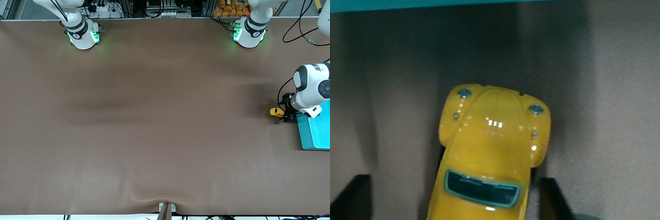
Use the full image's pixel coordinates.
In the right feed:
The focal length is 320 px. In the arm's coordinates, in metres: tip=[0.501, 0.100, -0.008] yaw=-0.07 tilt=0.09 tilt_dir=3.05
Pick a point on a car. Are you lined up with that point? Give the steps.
Car: at (486, 177)
Spot straight below the gripper: (455, 198)
Offset right in the picture ≈ 0.018 m
Offset up in the picture ≈ 0.024 m
Picture right, in the arm's axes = (cos(yaw), sin(yaw)) = (cos(-0.07), sin(-0.07)) = (0.998, -0.070)
Picture up, in the arm's axes = (-sin(yaw), cos(yaw)) = (0.070, 0.998)
Move = offset right * picture right + offset up * picture up = 0.018 * (0.998, -0.070) + 0.024 * (0.070, 0.998) = (0.020, 0.023) m
Target = tip + move = (0.501, 0.100) + (0.020, 0.023) = (0.521, 0.123) m
Distance to move = sqrt(0.020^2 + 0.023^2) = 0.030 m
Lined up (within 0.02 m)? 0.030 >= 0.02, so no
